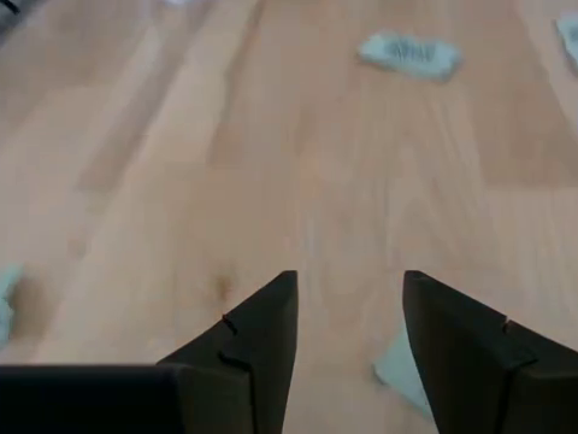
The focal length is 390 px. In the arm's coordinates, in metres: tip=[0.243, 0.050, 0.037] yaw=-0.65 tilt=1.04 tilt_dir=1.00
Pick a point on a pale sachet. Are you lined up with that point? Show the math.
Pale sachet: pixel (397, 361)
Spot straight below the gripper: (357, 344)
Offset right in the image: about 0.014 m
Offset up in the image: about -0.007 m
Image right, in the arm's axes = (cos(yaw), sin(yaw)) = (cos(-0.65), sin(-0.65)) = (0.796, -0.605)
Image up, in the arm's axes = (-sin(yaw), cos(yaw)) = (0.605, 0.796)
Move = offset right * image right + offset up * image up = 0.014 * (0.796, -0.605) + (-0.007) * (0.605, 0.796) = (0.007, -0.014) m
Target = tip + move = (0.243, 0.050) + (0.007, -0.014) = (0.250, 0.036) m
Distance to move = sqrt(0.007^2 + (-0.014)^2) = 0.016 m
Lined up (within 0.02 m)? 0.016 < 0.02, so yes
